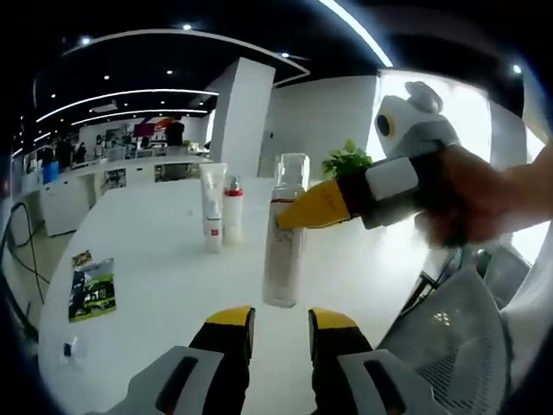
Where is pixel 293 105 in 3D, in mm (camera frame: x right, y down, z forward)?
(190, -2237, 2864)

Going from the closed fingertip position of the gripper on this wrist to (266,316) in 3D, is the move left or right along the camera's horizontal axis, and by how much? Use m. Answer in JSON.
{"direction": "left", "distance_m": 0.023}

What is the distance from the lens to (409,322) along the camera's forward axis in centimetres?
24.8

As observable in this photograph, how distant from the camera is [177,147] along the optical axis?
2.854m

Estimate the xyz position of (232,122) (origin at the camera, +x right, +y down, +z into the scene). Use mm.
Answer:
(-761, -1550, 2334)

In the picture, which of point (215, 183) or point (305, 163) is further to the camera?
point (215, 183)

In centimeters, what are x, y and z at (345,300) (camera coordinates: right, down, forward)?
(11.6, 13.8, 30.8)

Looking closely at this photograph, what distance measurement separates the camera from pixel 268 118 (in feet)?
10.964

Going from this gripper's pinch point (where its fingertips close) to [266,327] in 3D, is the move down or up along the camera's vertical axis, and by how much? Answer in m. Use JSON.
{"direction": "down", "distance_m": 0.095}

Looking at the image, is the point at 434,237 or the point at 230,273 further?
the point at 230,273

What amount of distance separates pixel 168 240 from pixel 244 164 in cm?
264.0

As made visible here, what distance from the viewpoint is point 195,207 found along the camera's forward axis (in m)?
0.615

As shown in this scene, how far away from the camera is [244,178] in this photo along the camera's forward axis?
1224mm

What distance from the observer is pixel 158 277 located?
273mm

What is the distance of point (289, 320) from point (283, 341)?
4.2cm

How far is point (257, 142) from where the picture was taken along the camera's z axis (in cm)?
273.8

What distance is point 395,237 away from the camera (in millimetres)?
661

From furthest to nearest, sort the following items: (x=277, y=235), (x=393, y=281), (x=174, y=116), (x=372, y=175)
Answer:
(x=174, y=116) → (x=393, y=281) → (x=277, y=235) → (x=372, y=175)

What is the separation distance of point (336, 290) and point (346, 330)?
27.6cm

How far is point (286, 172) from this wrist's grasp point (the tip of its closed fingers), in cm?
9.3

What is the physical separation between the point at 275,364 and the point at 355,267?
0.309 metres

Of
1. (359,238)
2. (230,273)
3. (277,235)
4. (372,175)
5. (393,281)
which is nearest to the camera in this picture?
(372,175)

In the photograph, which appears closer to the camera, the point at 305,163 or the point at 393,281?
the point at 305,163

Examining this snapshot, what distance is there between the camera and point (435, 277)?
806 millimetres

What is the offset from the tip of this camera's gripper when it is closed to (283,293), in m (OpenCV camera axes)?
(0.003, -0.002, 0.002)

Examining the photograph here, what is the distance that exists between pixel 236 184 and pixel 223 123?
257.4 cm

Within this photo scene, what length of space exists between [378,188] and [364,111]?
275.4 centimetres
